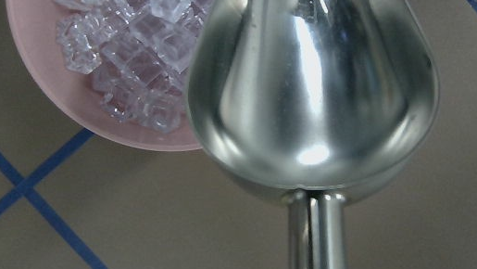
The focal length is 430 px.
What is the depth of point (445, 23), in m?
0.384
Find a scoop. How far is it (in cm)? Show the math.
Position in the image: (313, 85)
Edge pixels: (189, 80), (404, 164)
Span in pixels = √((404 - 189)² + (164 - 80)²) = 231 px
True span ≈ 7.2 cm
Distance = focal length × true span / span in pixels = 430 × 7.2 / 231 = 13.4 cm
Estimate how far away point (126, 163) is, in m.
0.363
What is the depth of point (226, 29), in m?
0.142
